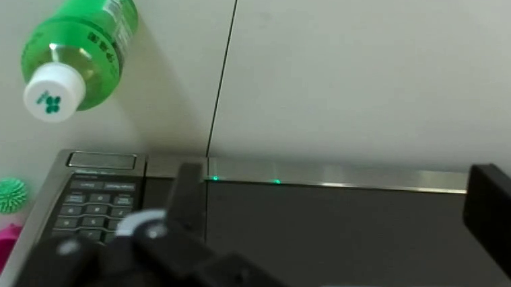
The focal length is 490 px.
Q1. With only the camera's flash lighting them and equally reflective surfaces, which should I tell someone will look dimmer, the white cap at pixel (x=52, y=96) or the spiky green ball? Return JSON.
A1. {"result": "the spiky green ball"}

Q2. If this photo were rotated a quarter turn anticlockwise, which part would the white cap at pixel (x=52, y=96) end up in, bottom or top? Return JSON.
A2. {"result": "bottom"}

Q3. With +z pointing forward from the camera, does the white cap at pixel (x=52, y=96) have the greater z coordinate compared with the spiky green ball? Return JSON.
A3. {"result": "no"}

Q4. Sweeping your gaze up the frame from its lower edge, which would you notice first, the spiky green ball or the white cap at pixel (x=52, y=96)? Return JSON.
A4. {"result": "the spiky green ball"}

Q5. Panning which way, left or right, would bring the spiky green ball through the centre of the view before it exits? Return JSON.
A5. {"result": "left"}

